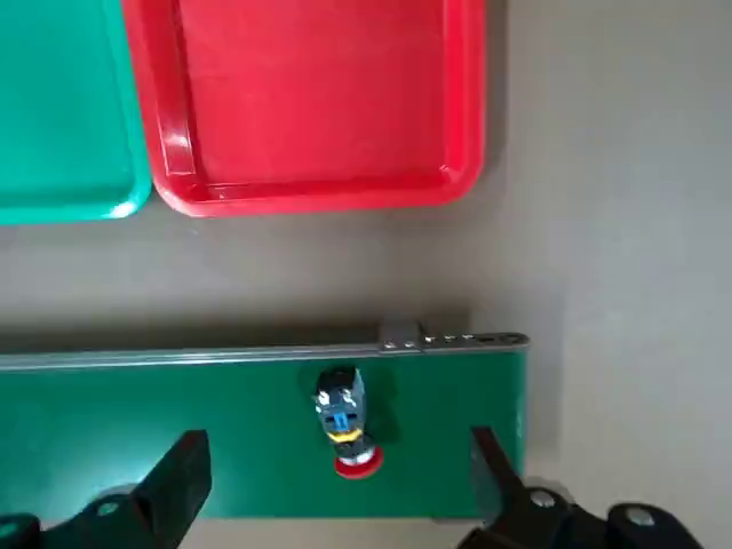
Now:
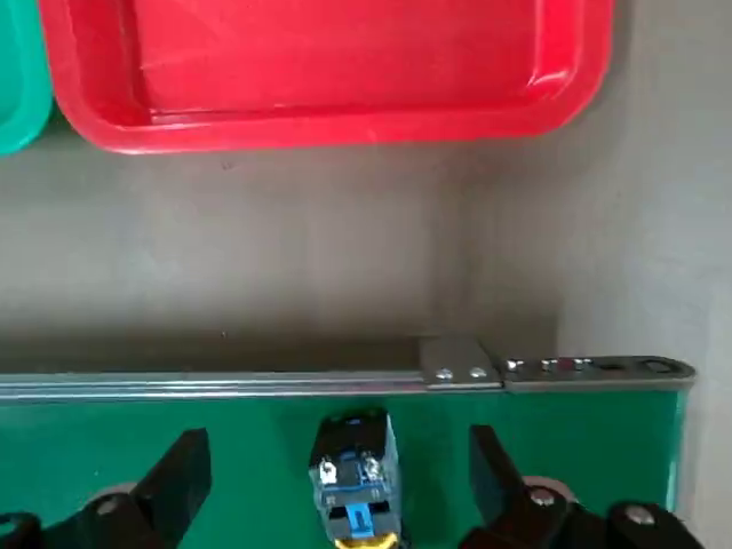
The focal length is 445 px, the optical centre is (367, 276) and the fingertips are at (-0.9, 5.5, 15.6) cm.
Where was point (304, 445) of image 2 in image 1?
[310, 386]
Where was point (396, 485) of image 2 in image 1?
[361, 406]
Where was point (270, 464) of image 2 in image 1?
[291, 398]
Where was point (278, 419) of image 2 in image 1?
[297, 373]
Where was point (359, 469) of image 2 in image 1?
[340, 396]
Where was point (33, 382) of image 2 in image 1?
[145, 356]
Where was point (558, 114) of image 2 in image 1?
[456, 194]
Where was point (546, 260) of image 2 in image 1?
[459, 273]
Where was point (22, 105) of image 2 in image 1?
[133, 188]
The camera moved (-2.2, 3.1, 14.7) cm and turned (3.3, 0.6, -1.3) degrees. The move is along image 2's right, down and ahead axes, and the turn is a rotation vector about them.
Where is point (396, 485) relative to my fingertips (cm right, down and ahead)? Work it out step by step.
Same point in image 1: (361, 406)
Lens distortion: small
With the camera's turn undone = (361, 406) rotated by (-3.3, -0.6, 1.3) degrees = (353, 434)
Parallax in y = 434 - 485 = -51 px
Pixels from centre = 434 - 276 = 158 px
Depth = (focal length * move down - pixels from centre * move ahead) / parallax = (445 * 3.1 - 158 * 14.7) / (-51) = (1379.5 - 2322.6) / (-51) = -943.1 / (-51) = 18.5 cm
Right of the camera = (x - centre x) * depth / focal length = (396 - 367) * 18.5 / 445 = 1.2 cm
Down from the camera = (y - centre y) * depth / focal length = (485 - 276) * 18.5 / 445 = 8.7 cm
Offset = (right, down, depth) - fingertips = (1.2, 8.7, 18.5) - (-0.9, 5.5, 15.6) = (2.1, 3.2, 2.9) cm
Would closing now pinch that exact spot? no
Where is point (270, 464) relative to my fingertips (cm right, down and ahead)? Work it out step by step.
Same point in image 1: (291, 398)
Lens distortion: small
With the camera's turn undone = (291, 398) rotated by (-3.3, -0.6, 1.3) degrees = (282, 424)
Parallax in y = 424 - 464 = -40 px
Pixels from centre = 424 - 276 = 148 px
Depth = (focal length * move down - pixels from centre * move ahead) / parallax = (445 * 3.1 - 148 * 14.7) / (-40) = (1379.5 - 2175.6) / (-40) = -796.1 / (-40) = 19.9 cm
Right of the camera = (x - centre x) * depth / focal length = (270 - 367) * 19.9 / 445 = -4.3 cm
Down from the camera = (y - centre y) * depth / focal length = (464 - 276) * 19.9 / 445 = 8.4 cm
Offset = (right, down, depth) - fingertips = (-4.3, 8.4, 19.9) - (-0.9, 5.5, 15.6) = (-3.4, 2.9, 4.3) cm
Would closing now pinch that exact spot? no
